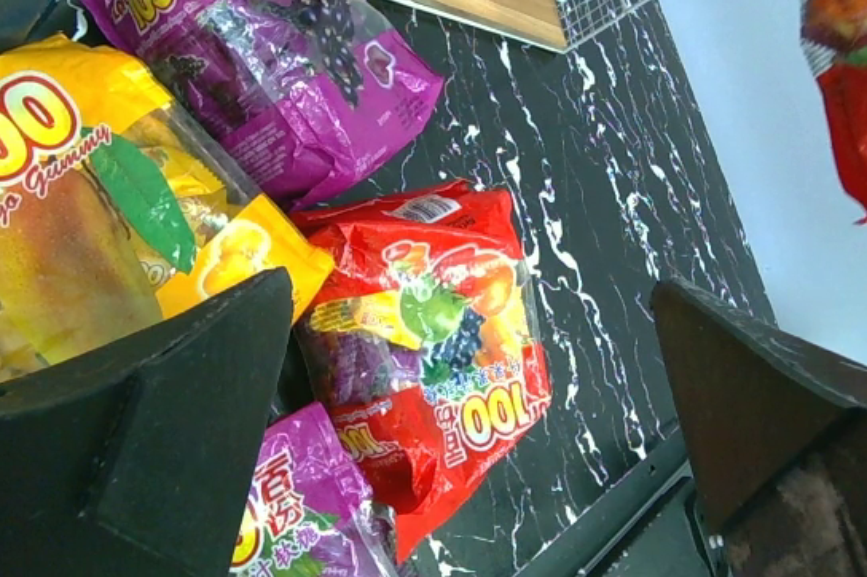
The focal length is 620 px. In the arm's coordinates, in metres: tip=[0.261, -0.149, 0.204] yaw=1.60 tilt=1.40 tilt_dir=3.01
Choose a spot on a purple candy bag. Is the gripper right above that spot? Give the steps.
Purple candy bag: pixel (309, 525)
Spot straight below the gripper: (183, 385)
Gap right in the picture ≈ 0.049 m
Gap up in the picture ≈ -0.054 m
Picture right, in the arm's axes = (cos(yaw), sin(yaw)) = (cos(1.60), sin(1.60)) = (-0.029, 1.000)
Picture up, in the arm's axes = (-sin(yaw), cos(yaw)) = (-1.000, -0.029)
Move = gap right · picture right + gap up · picture up = 0.049 · (-0.029, 1.000) + (-0.054) · (-1.000, -0.029) = (0.053, 0.051) m
New position = tip + move = (0.261, -0.149) + (0.053, 0.051) = (0.314, -0.098) m
Distance to move = √(0.053² + 0.051²) = 0.074 m
Lined up (within 0.02 m)? 0.074 ≥ 0.02, so no
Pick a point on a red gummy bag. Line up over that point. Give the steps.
Red gummy bag: pixel (423, 349)
Spot straight below the gripper: (183, 385)
Gap right in the picture ≈ 0.099 m
Gap up in the picture ≈ 0.025 m
Picture right, in the arm's axes = (cos(yaw), sin(yaw)) = (cos(1.60), sin(1.60)) = (-0.029, 1.000)
Picture up, in the arm's axes = (-sin(yaw), cos(yaw)) = (-1.000, -0.029)
Move = gap right · picture right + gap up · picture up = 0.099 · (-0.029, 1.000) + 0.025 · (-1.000, -0.029) = (-0.028, 0.098) m
New position = tip + move = (0.261, -0.149) + (-0.028, 0.098) = (0.233, -0.051) m
Distance to move = √((-0.028)² + 0.098²) = 0.102 m
Already lined up (within 0.02 m)? 0.102 ≥ 0.02, so no
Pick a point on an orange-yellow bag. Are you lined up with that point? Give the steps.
Orange-yellow bag: pixel (115, 217)
Spot straight below the gripper: (183, 385)
Gap right in the picture ≈ -0.055 m
Gap up in the picture ≈ 0.044 m
Picture right, in the arm's axes = (cos(yaw), sin(yaw)) = (cos(1.60), sin(1.60)) = (-0.029, 1.000)
Picture up, in the arm's axes = (-sin(yaw), cos(yaw)) = (-1.000, -0.029)
Move = gap right · picture right + gap up · picture up = -0.055 · (-0.029, 1.000) + 0.044 · (-1.000, -0.029) = (-0.042, -0.056) m
New position = tip + move = (0.261, -0.149) + (-0.042, -0.056) = (0.219, -0.205) m
Distance to move = √((-0.042)² + (-0.056)²) = 0.070 m
Lined up (within 0.02 m)? 0.070 ≥ 0.02, so no
